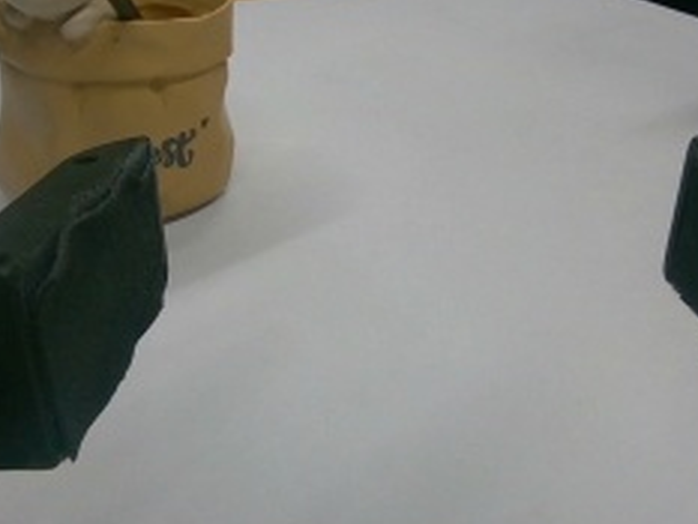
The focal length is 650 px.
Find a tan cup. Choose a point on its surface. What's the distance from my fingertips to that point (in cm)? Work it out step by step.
Where the fingertips would meet: at (428, 212), depth ~ 11.2 cm
Tan cup: at (127, 85), depth ~ 20.1 cm
Forward = object depth - fingertip depth = 20.1 - 11.2 = 8.9 cm
Right of the fingertips ~ -8.5 cm
Down from the fingertips ~ -3.8 cm
Total distance = sqrt(forward**2 + right**2 + down**2) = sqrt(8.9**2 + (-8.5)**2 + (-3.8)**2) = 12.9 cm
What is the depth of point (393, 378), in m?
0.191
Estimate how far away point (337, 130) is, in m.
0.320
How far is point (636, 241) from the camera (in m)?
0.270
